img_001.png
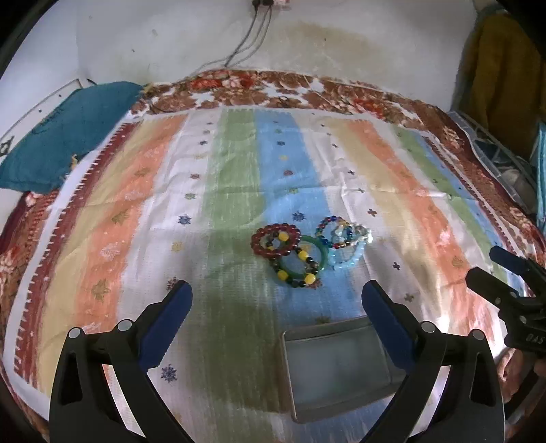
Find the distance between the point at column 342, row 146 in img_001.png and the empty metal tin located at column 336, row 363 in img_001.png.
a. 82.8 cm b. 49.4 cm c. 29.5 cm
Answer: b. 49.4 cm
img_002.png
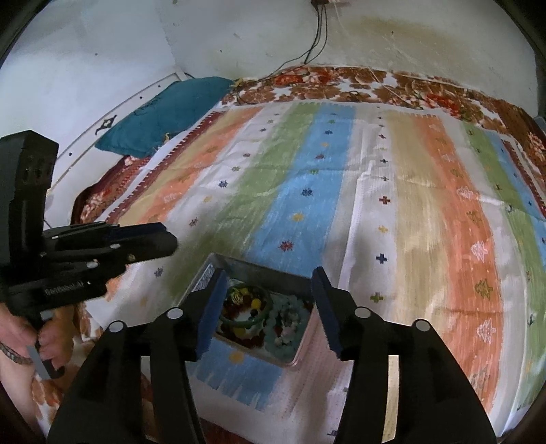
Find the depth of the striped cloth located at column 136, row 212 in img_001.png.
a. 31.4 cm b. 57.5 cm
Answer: a. 31.4 cm
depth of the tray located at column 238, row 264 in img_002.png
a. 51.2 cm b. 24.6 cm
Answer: b. 24.6 cm
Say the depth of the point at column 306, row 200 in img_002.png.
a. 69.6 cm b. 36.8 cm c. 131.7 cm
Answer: b. 36.8 cm
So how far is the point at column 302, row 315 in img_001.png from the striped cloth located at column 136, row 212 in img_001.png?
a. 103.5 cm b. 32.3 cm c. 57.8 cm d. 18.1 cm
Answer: b. 32.3 cm
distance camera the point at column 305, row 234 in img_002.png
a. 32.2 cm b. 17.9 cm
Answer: a. 32.2 cm
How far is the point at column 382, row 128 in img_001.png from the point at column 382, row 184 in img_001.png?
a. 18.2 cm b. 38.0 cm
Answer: b. 38.0 cm
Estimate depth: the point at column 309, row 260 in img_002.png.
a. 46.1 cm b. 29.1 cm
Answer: b. 29.1 cm
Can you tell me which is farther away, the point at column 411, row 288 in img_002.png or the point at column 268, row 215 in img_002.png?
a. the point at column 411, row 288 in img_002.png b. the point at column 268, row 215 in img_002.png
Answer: b. the point at column 268, row 215 in img_002.png
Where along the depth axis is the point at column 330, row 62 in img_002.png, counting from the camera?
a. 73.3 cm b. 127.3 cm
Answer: a. 73.3 cm
